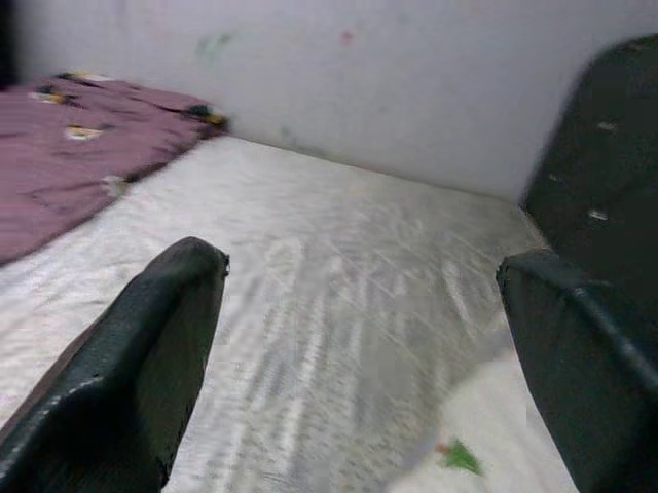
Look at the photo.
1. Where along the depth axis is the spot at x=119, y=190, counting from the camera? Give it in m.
Roughly 0.947 metres.
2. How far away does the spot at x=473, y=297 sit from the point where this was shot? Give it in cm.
Roughly 87.0 centimetres.
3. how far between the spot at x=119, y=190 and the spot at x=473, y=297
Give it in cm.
Roughly 81.0 centimetres.
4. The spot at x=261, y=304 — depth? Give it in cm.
Roughly 72.0 centimetres.
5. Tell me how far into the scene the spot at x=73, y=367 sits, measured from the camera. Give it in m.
Roughly 0.055 metres.
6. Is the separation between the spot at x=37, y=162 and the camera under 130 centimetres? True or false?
True.
